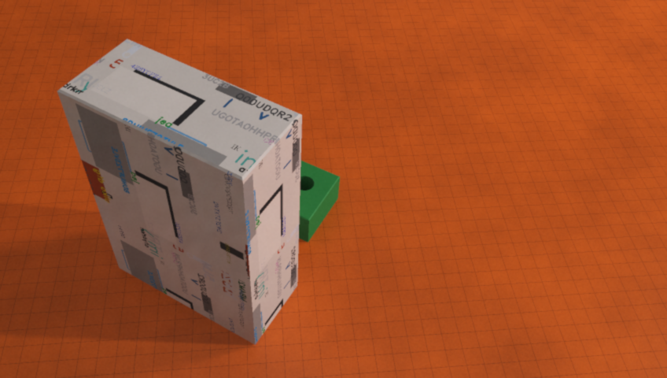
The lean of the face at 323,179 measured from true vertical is 90 deg.
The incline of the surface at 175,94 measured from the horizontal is 0 deg.
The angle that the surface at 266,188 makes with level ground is 90 deg.
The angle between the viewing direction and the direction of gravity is 41 deg.
